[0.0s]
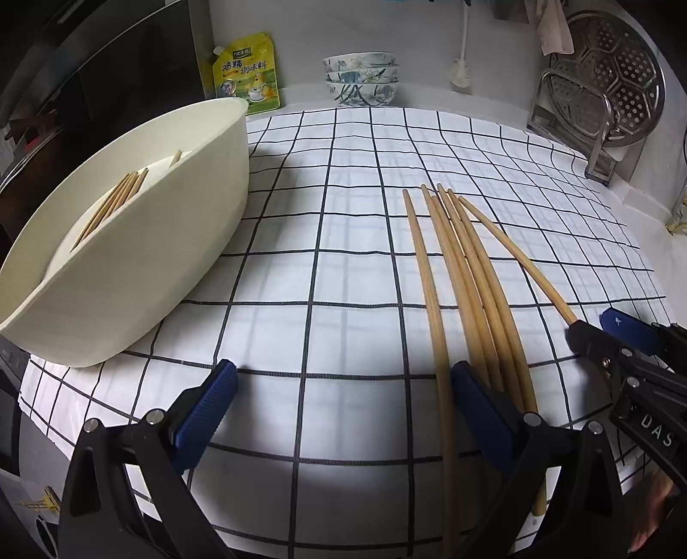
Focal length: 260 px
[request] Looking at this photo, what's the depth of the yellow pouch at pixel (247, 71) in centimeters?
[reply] That's 34.7 centimeters.
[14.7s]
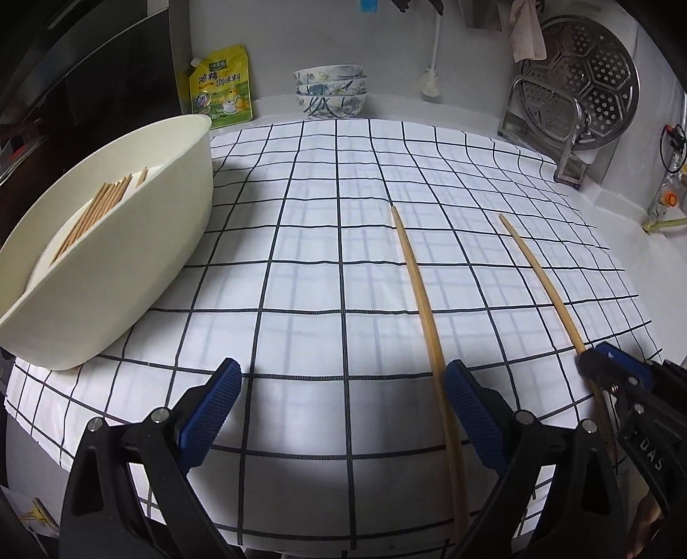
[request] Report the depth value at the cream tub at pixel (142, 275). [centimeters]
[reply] Around 11.6 centimeters.
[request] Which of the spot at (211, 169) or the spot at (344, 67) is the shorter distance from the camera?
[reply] The spot at (211, 169), I think.
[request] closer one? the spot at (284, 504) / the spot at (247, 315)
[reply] I'd say the spot at (284, 504).
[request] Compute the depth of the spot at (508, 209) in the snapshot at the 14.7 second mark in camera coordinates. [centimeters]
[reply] It's 23.4 centimeters away.
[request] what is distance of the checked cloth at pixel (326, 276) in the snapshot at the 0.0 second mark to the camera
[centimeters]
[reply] 15.1 centimeters or so.
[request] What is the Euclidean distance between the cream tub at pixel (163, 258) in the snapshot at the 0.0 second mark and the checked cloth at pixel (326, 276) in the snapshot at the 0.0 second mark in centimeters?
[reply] Approximately 9.0 centimeters.
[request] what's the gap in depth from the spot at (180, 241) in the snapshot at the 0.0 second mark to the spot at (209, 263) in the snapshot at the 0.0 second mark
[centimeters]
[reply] Roughly 3.4 centimeters.
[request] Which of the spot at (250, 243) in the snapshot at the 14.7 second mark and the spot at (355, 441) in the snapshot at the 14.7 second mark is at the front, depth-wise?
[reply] I'd say the spot at (355, 441) in the snapshot at the 14.7 second mark.
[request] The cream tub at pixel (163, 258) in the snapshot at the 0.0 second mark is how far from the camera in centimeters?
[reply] Close to 10.4 centimeters.
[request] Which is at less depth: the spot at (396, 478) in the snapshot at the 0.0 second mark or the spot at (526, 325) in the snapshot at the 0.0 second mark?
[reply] The spot at (396, 478) in the snapshot at the 0.0 second mark is in front.
